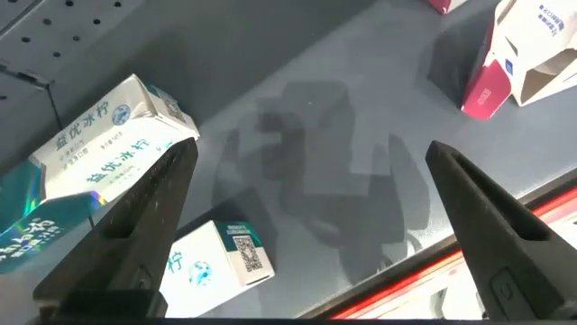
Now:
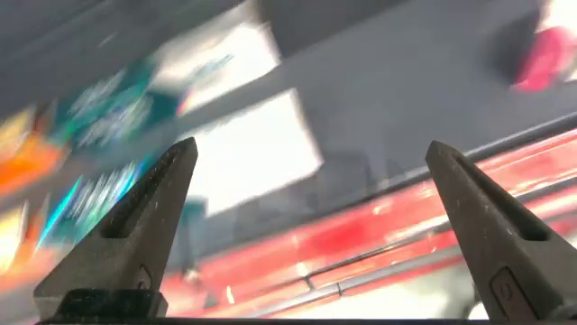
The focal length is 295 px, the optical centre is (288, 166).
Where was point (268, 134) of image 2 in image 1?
[193, 288]
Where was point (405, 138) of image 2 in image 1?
[364, 227]
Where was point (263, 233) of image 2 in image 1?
out of view
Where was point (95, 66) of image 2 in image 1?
out of view
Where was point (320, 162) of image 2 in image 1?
[271, 268]
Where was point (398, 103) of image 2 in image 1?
[350, 178]
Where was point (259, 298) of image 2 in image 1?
out of view
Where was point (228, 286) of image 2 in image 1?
out of view
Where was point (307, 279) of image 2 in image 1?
out of view
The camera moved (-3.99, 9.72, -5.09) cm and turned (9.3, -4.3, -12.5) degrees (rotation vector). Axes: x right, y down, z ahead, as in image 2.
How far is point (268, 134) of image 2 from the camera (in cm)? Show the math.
Match in image 1: (193, 288)
Lens distortion: small
Without the rotation = (193, 288) rotated by (-9.3, 4.3, 12.5) degrees = (180, 321)
Disparity in y = 321 - 134 = 187 px
Pixels from centre = 321 - 166 = 155 px
Depth = (focal length * move down - pixels from centre * move ahead) / disparity = (295 * 9.72 - 155 * (-5.09)) / 187 = (2867.4 - (-788.95)) / 187 = 3656.35 / 187 = 19.6 cm
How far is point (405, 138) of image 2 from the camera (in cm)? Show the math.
Match in image 1: (364, 227)
Lens distortion: small
Without the rotation = (364, 227) rotated by (-9.3, 4.3, 12.5) degrees = (371, 300)
Disparity in y = 300 - 138 = 162 px
Pixels from centre = 300 - 166 = 134 px
Depth = (focal length * move down - pixels from centre * move ahead) / disparity = (295 * 9.72 - 134 * (-5.09)) / 162 = (2867.4 - (-682.06)) / 162 = 3549.46 / 162 = 21.9 cm
